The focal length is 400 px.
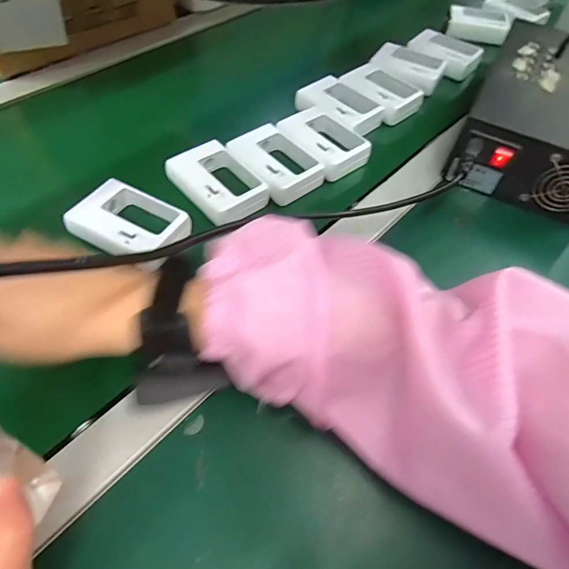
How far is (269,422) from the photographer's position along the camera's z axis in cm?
28.9

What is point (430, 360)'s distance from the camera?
22.3 centimetres

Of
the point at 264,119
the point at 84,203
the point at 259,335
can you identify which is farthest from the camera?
the point at 264,119

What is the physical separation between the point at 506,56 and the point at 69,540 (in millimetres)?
600

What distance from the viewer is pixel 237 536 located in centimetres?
26.0

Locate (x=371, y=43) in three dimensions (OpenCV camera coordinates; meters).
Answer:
(0.173, -0.480, 0.794)

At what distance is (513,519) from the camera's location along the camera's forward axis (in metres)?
0.210

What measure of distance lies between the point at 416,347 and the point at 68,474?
0.780 ft

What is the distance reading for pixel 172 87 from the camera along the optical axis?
0.719m

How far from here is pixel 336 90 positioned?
1.658 feet

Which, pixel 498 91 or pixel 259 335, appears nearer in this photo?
pixel 259 335

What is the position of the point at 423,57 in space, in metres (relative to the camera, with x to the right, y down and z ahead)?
(0.191, -0.311, 0.547)

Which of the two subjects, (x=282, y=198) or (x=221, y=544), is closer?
(x=221, y=544)

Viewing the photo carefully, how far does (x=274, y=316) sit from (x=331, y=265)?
2.42 inches

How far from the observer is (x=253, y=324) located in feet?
0.772

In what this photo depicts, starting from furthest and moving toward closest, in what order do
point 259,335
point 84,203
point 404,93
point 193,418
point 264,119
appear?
point 264,119 → point 404,93 → point 84,203 → point 193,418 → point 259,335

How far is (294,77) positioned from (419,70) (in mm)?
343

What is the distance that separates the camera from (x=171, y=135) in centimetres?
75.7

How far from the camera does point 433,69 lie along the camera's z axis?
536 millimetres

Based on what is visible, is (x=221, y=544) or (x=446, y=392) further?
(x=221, y=544)

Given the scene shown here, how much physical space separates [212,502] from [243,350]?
0.108 m

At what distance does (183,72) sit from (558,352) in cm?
73.7

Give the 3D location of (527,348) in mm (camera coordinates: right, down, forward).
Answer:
(127, 34, 208)
